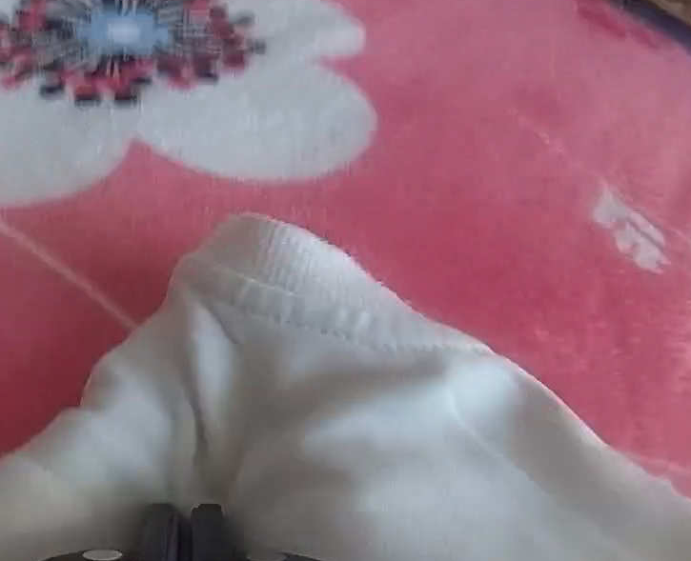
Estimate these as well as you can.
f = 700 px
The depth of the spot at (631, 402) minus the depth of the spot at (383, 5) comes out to -0.19m.
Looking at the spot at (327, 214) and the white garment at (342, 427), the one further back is the spot at (327, 214).
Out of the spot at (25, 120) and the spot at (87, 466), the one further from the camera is the spot at (25, 120).
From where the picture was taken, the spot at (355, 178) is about 0.26m away.
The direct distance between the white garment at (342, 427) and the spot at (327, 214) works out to 0.11m.
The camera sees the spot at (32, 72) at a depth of 0.27m.
